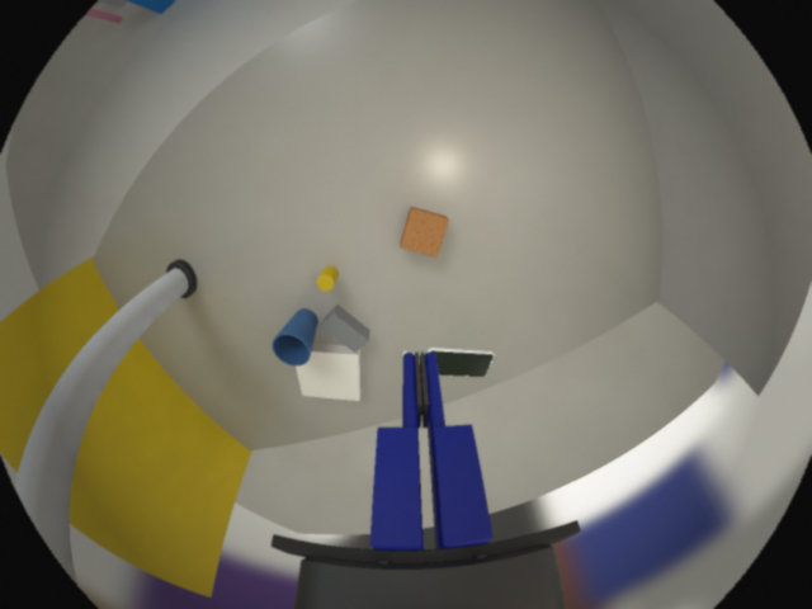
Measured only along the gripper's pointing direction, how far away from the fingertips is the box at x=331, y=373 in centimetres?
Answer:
Approx. 28.1 centimeters.
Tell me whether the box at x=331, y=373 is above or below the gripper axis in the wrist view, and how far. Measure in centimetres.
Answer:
Down by 29.6 centimeters.
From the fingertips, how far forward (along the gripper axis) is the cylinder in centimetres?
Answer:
Approx. 27.4 centimeters.
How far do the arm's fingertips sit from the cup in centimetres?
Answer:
Approx. 39.1 centimeters.
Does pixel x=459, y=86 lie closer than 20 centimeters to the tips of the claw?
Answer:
No.
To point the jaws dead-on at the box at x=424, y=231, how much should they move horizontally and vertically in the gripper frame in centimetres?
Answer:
Right by 2.3 centimeters and up by 0.6 centimeters.
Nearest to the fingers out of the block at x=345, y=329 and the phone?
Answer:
The block.
